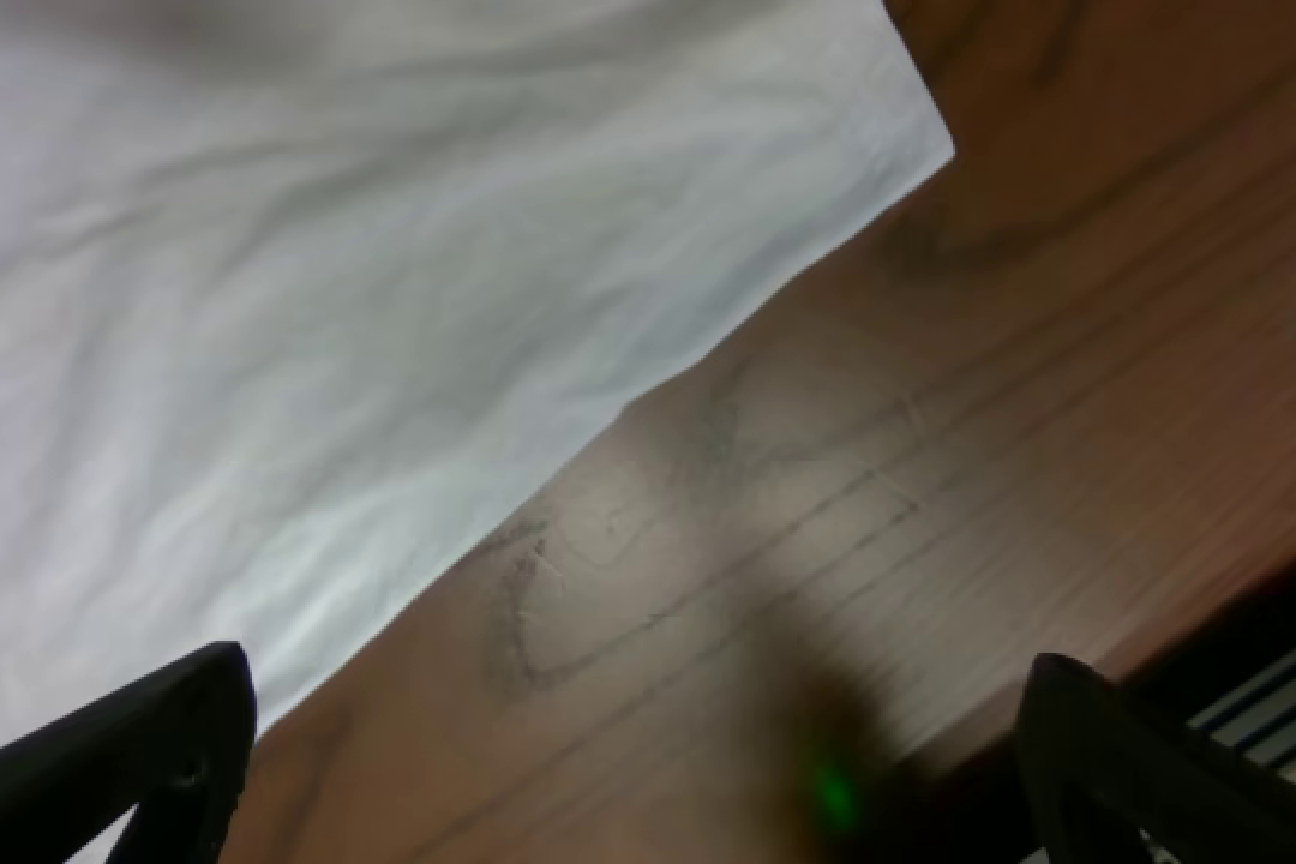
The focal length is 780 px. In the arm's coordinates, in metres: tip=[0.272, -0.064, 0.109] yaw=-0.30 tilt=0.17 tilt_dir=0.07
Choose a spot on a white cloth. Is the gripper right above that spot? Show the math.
White cloth: pixel (310, 243)
Where the gripper would land: (566, 397)
Error right in the picture: about -0.059 m
Error up in the picture: about 0.041 m
Picture right, in the arm's axes = (cos(yaw), sin(yaw)) = (cos(-0.30), sin(-0.30)) = (0.955, -0.296)
Picture up, in the arm's axes = (-sin(yaw), cos(yaw)) = (0.296, 0.955)
Move = error right * picture right + error up * picture up = -0.059 * (0.955, -0.296) + 0.041 * (0.296, 0.955) = (-0.044, 0.057) m
Goal = tip + move = (0.272, -0.064) + (-0.044, 0.057) = (0.228, -0.007) m
Length of the move = sqrt((-0.044)^2 + 0.057^2) = 0.072 m
Lined up (within 0.02 m)? 0.072 >= 0.02, so no
